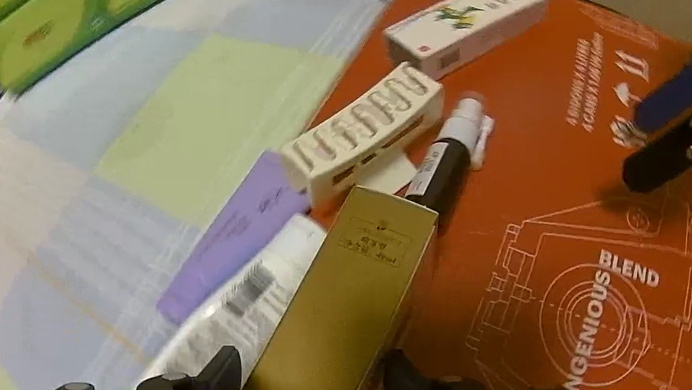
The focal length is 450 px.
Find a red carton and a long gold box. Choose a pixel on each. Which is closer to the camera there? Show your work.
Red carton: at (595, 228), depth ≈ 19.8 cm
Long gold box: at (344, 301), depth ≈ 13.9 cm
Compare the depths: 13.9 < 19.8
Closer: long gold box
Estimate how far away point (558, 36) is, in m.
0.26
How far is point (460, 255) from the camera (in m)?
0.21
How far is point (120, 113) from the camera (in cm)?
30.6
